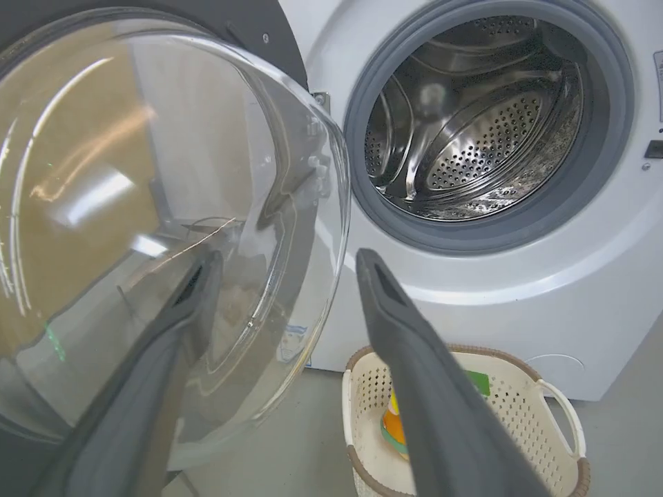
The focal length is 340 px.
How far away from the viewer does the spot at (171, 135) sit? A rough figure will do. About 0.18 metres
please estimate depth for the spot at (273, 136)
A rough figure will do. About 0.21 metres
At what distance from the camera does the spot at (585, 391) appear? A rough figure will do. About 0.64 metres
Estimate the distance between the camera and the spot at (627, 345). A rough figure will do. About 0.57 metres
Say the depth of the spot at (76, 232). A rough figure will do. About 0.16 metres
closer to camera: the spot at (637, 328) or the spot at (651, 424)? The spot at (637, 328)
